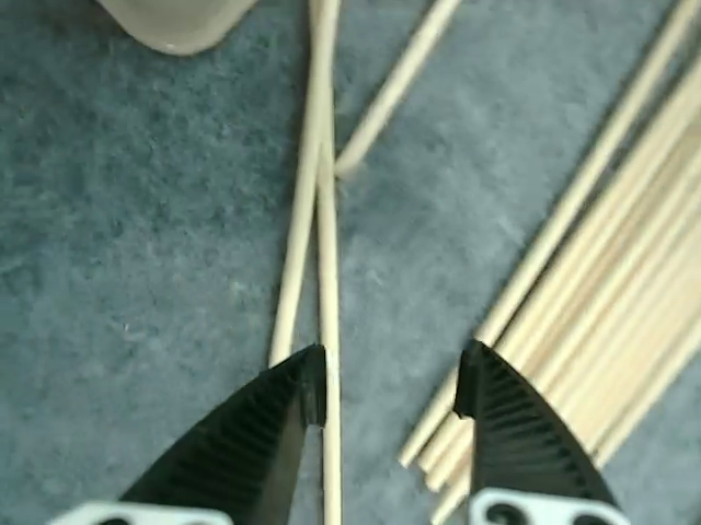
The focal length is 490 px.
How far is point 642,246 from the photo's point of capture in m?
0.184

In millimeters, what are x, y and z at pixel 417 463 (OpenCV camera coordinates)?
(19, 70, 172)

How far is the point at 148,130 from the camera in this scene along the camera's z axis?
0.154 m

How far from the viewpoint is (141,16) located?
0.485 feet

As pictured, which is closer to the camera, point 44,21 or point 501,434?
point 501,434

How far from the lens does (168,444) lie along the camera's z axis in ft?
0.524

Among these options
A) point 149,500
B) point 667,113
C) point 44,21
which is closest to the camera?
point 149,500

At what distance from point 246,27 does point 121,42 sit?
38 millimetres

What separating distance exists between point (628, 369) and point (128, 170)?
187 millimetres

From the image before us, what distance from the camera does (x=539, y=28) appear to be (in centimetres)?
17.6

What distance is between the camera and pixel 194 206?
0.158 m

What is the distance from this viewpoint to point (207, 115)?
0.157 m

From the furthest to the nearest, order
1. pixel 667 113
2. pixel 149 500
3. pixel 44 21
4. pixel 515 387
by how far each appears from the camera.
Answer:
pixel 667 113 → pixel 44 21 → pixel 515 387 → pixel 149 500

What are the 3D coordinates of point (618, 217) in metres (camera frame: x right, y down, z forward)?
(0.093, -0.017, 0.181)

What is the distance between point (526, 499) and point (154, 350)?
12.3cm

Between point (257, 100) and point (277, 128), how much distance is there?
0.011 m

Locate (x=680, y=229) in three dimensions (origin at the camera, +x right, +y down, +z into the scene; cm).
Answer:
(11.9, -1.3, 18.6)

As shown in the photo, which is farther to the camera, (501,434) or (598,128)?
(598,128)

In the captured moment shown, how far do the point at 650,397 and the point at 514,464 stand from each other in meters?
0.135

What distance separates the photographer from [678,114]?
0.604 ft

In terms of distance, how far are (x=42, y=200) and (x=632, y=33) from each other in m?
0.209

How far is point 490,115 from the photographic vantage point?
0.174 m

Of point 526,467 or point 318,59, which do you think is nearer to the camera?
point 526,467
